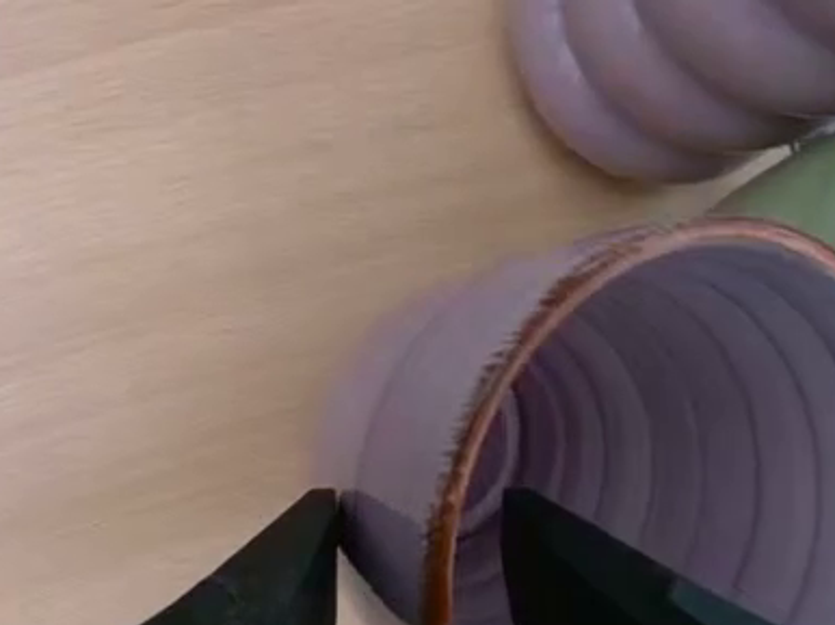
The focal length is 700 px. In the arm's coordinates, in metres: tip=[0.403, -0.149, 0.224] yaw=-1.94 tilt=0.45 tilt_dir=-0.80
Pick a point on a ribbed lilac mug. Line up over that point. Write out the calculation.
Ribbed lilac mug: at (691, 453)
Where the gripper would land: (337, 475)
Error right in the picture: about 0.056 m
Error up in the picture: about 0.009 m
Picture right, in the arm's axes = (cos(yaw), sin(yaw)) = (cos(-1.94), sin(-1.94)) = (-0.361, -0.933)
Picture up, in the arm's axes = (-sin(yaw), cos(yaw)) = (0.933, -0.361)
Move = error right * picture right + error up * picture up = 0.056 * (-0.361, -0.933) + 0.009 * (0.933, -0.361) = (-0.012, -0.055) m
Target = tip + move = (0.403, -0.149) + (-0.012, -0.055) = (0.391, -0.204) m
Length of the move = sqrt((-0.012)^2 + (-0.055)^2) = 0.056 m
Lined up before moving (within 0.02 m)? 0.056 >= 0.02, so no
